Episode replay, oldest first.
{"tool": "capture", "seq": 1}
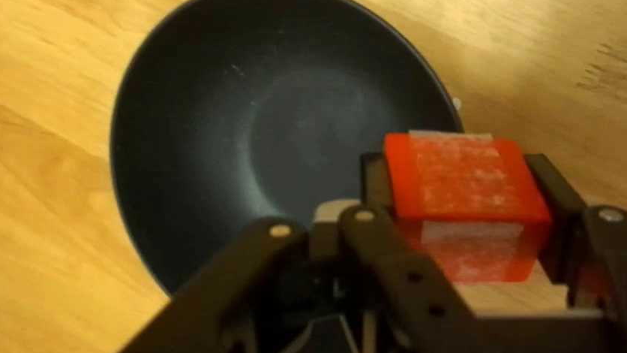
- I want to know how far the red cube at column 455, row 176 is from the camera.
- About 0.148 m
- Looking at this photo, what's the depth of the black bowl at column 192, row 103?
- About 0.293 m
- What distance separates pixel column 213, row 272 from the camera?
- About 0.106 m
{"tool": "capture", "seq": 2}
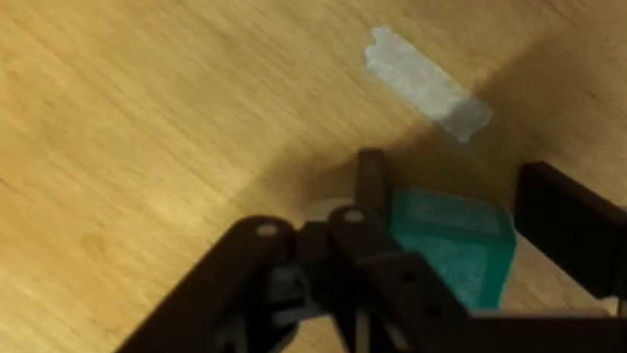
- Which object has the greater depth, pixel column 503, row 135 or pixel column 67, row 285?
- Pixel column 67, row 285
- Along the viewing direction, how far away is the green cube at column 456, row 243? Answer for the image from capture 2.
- About 0.136 m
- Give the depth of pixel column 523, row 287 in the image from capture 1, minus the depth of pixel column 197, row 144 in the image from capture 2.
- 0.106 m
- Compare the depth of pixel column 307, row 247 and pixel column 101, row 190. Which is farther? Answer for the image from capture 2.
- Pixel column 101, row 190
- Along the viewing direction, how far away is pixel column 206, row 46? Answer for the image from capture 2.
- About 0.160 m
